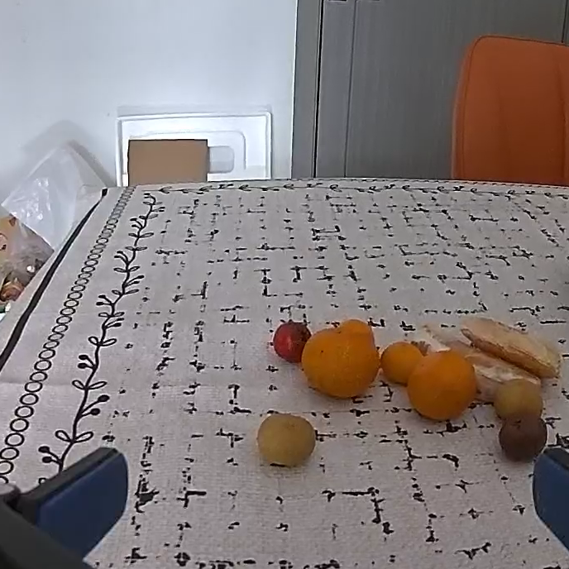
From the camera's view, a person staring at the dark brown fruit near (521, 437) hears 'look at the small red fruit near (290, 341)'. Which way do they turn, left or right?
left

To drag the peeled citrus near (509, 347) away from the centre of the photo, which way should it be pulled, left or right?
right

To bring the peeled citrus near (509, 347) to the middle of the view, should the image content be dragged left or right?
left

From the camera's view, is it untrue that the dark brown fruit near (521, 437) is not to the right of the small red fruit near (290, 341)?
yes

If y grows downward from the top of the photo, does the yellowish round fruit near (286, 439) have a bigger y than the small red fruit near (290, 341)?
yes

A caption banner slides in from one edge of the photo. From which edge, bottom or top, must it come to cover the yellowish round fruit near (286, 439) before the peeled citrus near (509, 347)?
bottom

